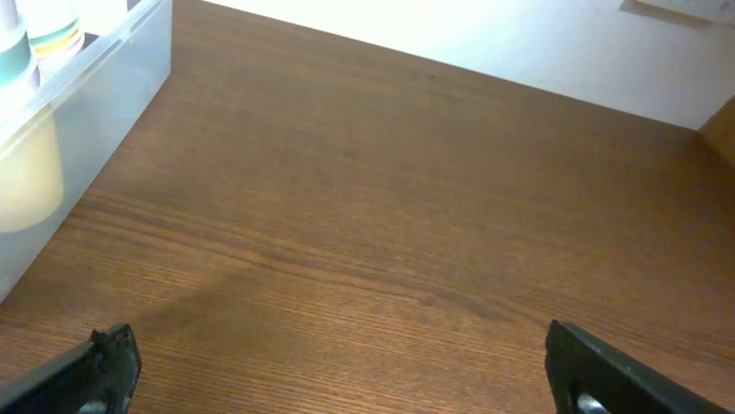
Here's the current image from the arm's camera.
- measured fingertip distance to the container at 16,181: 0.191 m
